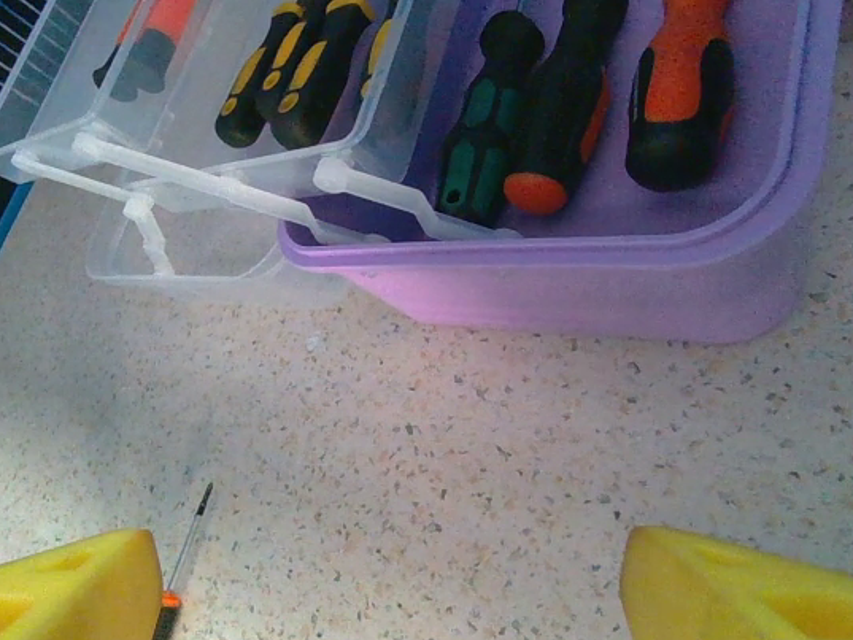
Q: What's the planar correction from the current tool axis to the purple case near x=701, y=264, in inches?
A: right by 2.5 in, up by 1.1 in
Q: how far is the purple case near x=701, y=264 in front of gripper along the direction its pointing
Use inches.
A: 2.0 in
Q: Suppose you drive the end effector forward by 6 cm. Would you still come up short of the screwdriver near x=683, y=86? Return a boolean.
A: true
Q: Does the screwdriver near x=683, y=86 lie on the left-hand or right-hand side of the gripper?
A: right
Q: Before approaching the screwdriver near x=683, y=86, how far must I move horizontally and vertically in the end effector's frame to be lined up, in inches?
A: right by 3.6 in, up by 2.2 in
